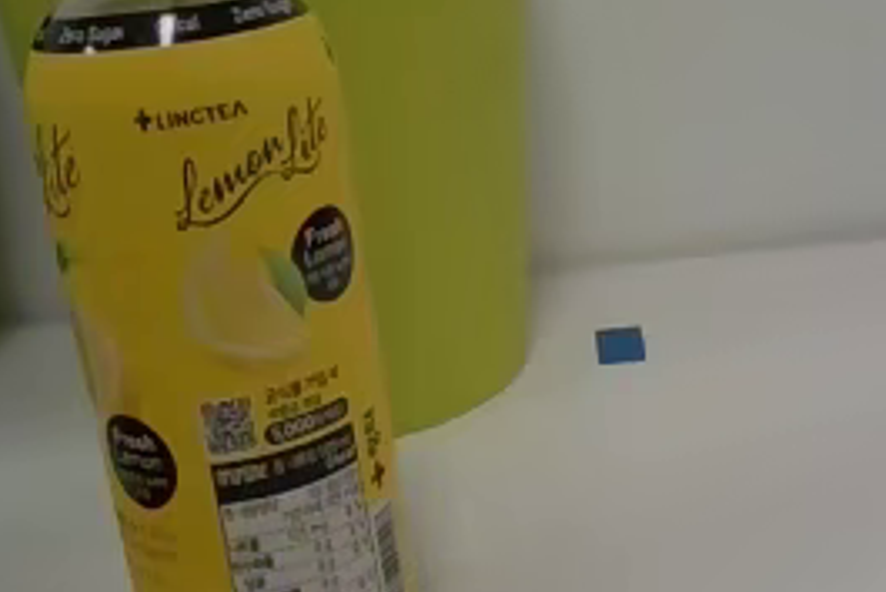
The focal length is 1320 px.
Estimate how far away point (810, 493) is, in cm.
40.5
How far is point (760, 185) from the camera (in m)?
0.630
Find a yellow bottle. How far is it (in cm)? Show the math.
Position in the image: (188, 148)
Opposite edges: (67, 299), (361, 254)
Apparent size = √((361 - 67)² + (299 - 254)²) = 297 px
Actual size ≈ 5.9 cm
Depth = focal length · actual size / apparent size = 1320 · 5.9 / 297 = 26.2 cm
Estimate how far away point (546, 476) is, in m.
0.428
